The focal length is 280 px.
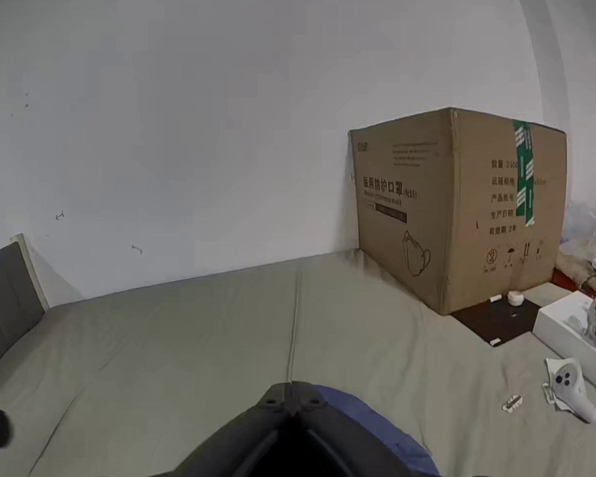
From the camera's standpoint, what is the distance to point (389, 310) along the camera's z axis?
69.6cm

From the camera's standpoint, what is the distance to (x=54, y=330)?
748mm

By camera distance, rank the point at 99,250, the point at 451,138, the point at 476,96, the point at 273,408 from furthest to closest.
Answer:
the point at 476,96 → the point at 99,250 → the point at 451,138 → the point at 273,408

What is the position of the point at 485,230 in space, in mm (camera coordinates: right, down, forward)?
(467, -32, 600)

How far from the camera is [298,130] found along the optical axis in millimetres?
1053

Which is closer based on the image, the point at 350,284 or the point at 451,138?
the point at 451,138

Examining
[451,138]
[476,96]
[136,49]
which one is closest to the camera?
[451,138]

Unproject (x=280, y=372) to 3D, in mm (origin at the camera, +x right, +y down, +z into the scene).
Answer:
(-35, 268, 517)

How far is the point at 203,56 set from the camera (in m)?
0.91

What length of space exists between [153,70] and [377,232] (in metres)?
1.07

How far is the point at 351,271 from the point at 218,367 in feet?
1.93

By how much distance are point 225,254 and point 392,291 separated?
67.1 centimetres

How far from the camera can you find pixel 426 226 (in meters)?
0.69

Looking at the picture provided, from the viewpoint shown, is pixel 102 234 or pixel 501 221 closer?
pixel 501 221

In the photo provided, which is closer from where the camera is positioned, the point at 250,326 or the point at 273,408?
the point at 273,408

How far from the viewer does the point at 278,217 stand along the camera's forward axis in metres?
1.12

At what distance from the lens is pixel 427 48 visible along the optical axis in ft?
3.41

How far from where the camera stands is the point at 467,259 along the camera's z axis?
61.4 cm

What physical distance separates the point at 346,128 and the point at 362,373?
931 mm

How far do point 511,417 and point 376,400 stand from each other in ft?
0.81

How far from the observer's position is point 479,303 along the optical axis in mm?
658

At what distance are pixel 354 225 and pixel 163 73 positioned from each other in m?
1.01

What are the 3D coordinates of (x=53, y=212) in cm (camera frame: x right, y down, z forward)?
(-105.8, -14.9, 91.2)
